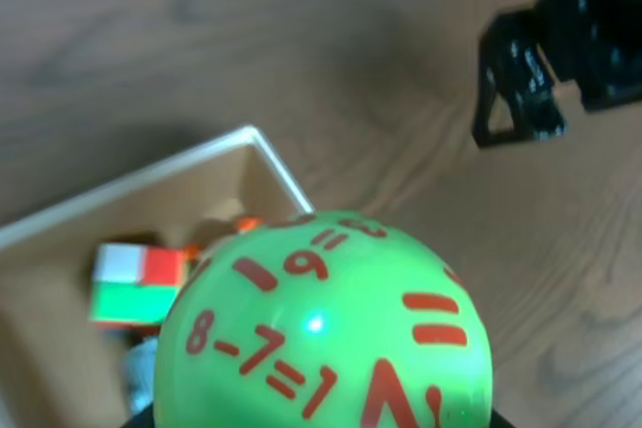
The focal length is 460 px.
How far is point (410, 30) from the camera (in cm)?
48.4
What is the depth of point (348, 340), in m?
0.065
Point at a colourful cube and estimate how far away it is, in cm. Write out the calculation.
Position in the image: (139, 270)
Endpoints: (134, 324), (143, 246)
Span in the image = √((143 − 134)² + (324 − 246)²) = 79 px
True span ≈ 4.9 cm
Distance = focal length × true span / span in the image = 460 × 4.9 / 79 = 28.5 cm
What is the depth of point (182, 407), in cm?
6.7
